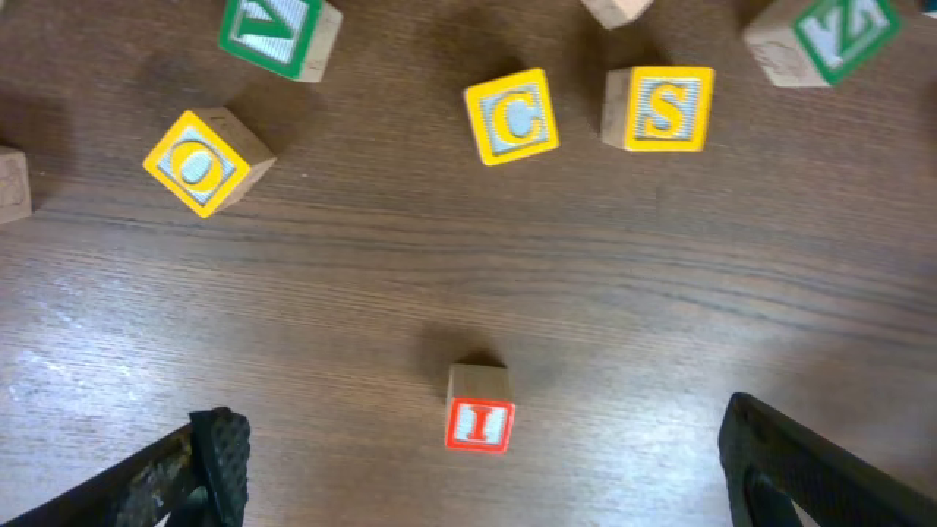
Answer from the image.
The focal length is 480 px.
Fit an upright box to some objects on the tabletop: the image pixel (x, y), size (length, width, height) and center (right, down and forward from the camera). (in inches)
- wooden block: [208, 158], [1.3, 1.3, 1.3], [-4.0, -1.7, 7.7] in
- wooden block: [646, 109], [1.4, 1.2, 1.3], [3.0, -2.5, 7.8] in
- wooden block: [480, 409], [1.3, 1.2, 1.3], [0.2, 2.7, 9.4] in

